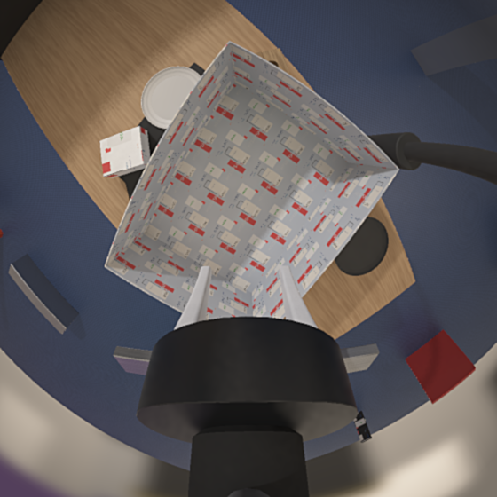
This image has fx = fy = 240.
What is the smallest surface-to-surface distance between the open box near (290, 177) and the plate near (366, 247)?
7.3 cm.
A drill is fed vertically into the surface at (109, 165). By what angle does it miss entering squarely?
10°.
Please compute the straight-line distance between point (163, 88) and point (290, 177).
32.2 cm.
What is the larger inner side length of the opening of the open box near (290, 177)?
37.0 cm.
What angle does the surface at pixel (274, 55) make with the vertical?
90°.
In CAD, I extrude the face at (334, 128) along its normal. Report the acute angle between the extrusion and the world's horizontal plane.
0°.
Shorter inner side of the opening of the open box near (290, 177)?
28.6 cm.
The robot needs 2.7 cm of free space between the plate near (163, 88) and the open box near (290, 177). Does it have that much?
No.
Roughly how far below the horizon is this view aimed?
68°.
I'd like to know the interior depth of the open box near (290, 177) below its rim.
18.0 cm.
